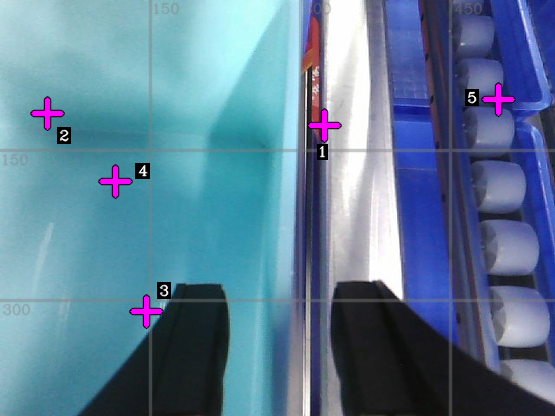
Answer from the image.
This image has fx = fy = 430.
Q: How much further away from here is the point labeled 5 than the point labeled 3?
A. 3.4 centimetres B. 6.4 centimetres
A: B.
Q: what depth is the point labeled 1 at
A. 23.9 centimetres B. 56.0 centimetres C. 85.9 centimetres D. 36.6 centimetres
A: A.
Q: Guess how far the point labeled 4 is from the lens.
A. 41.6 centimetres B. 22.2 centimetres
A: B.
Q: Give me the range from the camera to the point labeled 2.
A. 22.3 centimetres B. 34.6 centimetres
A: A.
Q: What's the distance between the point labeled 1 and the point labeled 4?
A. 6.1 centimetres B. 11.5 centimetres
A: B.
